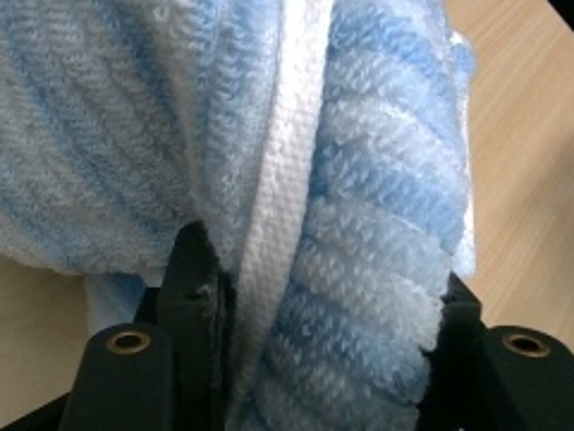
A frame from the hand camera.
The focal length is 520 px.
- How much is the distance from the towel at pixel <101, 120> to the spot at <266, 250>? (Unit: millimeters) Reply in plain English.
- The actual distance between the towel at pixel <101, 120> and the spot at <266, 250> is close to 37 millimeters.
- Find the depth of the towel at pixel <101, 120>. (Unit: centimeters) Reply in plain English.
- The depth of the towel at pixel <101, 120> is 8.7 centimeters.
